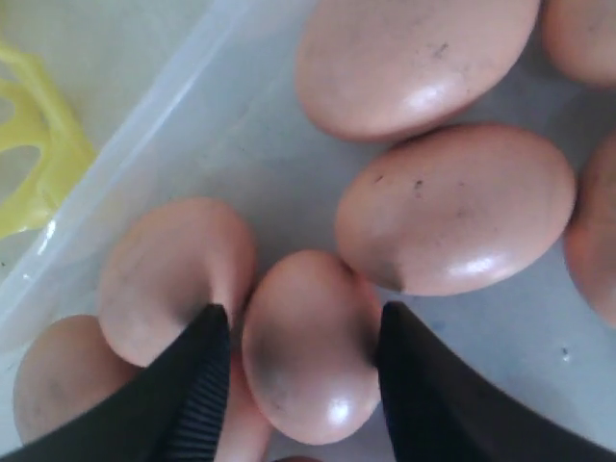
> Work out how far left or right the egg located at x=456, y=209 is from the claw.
right 3.3 cm
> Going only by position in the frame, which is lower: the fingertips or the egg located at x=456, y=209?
the fingertips
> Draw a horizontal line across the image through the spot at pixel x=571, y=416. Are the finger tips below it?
no
